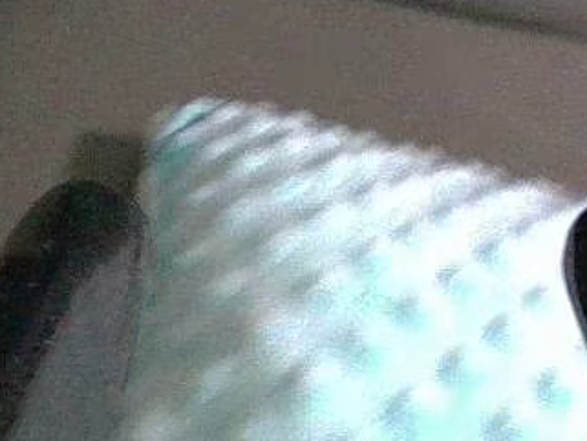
Question: Is the spot at (26, 57) at less than 20cm from the camera? Write 1 for yes and 0 for no.
Answer: 0

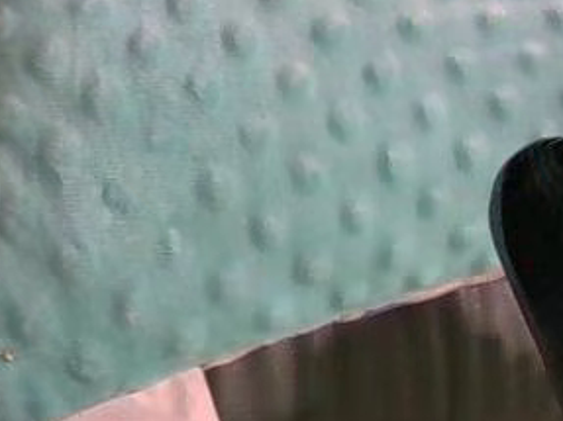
Question: Is the spot at (389, 55) at less than 10cm from the camera? Write 1 for yes and 0 for no.
Answer: 0

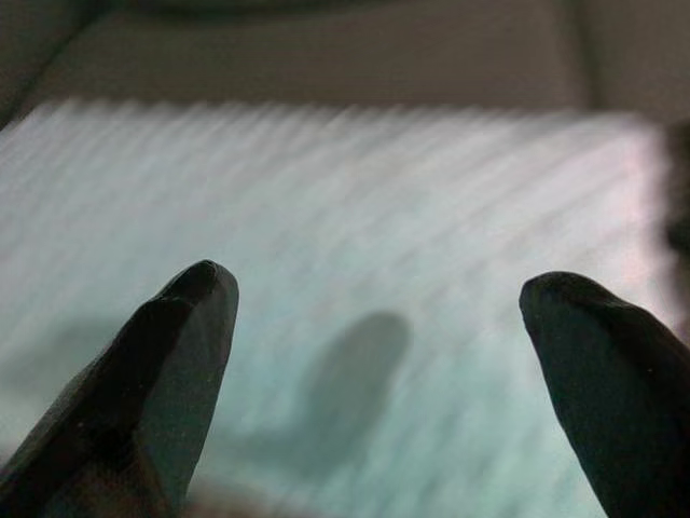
Question: Is the spot at (173, 245) at less than 7cm from the camera? Write 1 for yes and 0 for no.
Answer: 0

